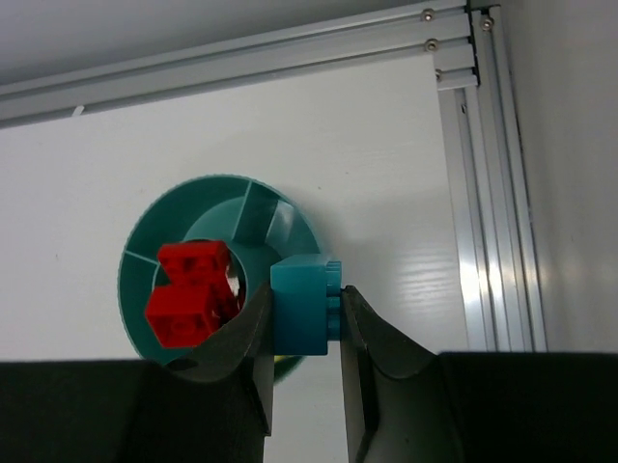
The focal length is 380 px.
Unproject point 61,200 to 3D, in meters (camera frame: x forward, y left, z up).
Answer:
(0.384, 0.260, 0.037)

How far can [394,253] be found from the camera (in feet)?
1.058

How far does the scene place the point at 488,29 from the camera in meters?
0.340

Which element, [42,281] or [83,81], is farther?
[83,81]

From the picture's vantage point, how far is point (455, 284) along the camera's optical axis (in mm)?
312

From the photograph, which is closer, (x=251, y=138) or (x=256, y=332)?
(x=256, y=332)

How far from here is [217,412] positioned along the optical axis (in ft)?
0.171

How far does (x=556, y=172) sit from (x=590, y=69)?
0.236 feet

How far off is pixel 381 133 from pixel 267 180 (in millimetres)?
110

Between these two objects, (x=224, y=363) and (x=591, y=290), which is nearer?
(x=224, y=363)

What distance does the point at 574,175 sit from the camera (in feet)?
0.822

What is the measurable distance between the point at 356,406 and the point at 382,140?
278mm

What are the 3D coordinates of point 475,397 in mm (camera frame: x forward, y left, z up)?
(33, -14, -14)

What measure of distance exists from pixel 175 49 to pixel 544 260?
41.3 cm

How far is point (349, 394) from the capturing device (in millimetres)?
106

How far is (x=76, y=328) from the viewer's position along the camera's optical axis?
37.0 cm

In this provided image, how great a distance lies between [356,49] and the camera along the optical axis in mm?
357

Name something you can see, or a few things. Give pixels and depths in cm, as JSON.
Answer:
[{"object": "aluminium rail", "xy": [488, 193], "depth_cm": 33.1}, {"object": "red brick", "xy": [191, 291], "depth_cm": 20.8}, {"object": "cyan brick", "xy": [305, 306], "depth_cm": 12.9}, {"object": "round teal dish", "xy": [145, 265], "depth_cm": 28.3}]
